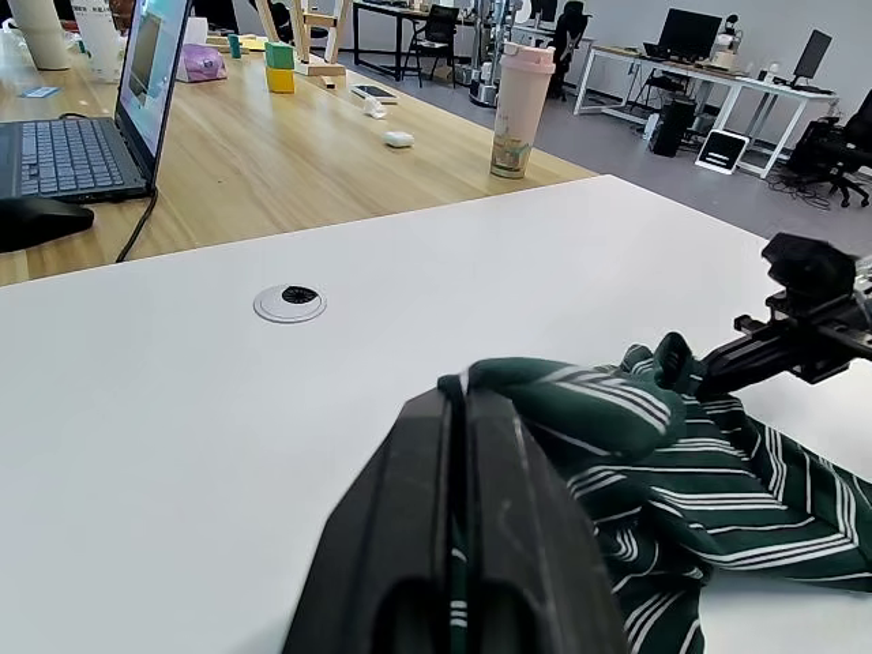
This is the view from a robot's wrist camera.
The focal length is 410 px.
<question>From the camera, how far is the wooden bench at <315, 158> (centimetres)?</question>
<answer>About 63.8 centimetres.</answer>
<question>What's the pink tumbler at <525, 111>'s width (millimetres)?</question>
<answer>About 72 millimetres.</answer>
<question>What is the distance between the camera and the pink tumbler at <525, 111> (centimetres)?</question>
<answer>About 65.2 centimetres.</answer>
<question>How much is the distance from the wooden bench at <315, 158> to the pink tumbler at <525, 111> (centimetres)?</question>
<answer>About 33.7 centimetres.</answer>
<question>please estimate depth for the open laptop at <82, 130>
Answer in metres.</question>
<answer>About 0.581 metres.</answer>
